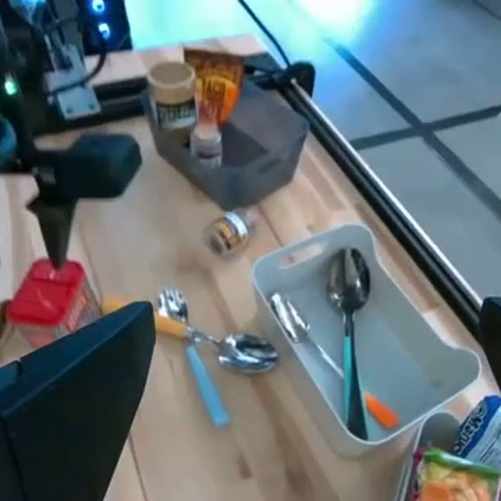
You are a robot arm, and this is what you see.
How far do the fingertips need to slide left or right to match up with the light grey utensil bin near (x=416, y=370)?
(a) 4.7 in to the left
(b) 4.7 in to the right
(b) 4.7 in to the right
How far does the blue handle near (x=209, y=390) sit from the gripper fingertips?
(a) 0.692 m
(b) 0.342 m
(b) 0.342 m
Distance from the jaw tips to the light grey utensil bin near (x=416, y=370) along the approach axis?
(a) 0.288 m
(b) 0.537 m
(a) 0.288 m
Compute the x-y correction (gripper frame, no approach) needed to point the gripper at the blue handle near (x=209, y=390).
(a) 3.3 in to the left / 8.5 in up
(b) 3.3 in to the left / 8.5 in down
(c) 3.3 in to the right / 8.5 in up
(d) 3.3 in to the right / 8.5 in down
(b) 3.3 in to the left / 8.5 in down
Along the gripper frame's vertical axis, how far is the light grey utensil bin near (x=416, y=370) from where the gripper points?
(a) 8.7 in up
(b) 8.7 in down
(b) 8.7 in down
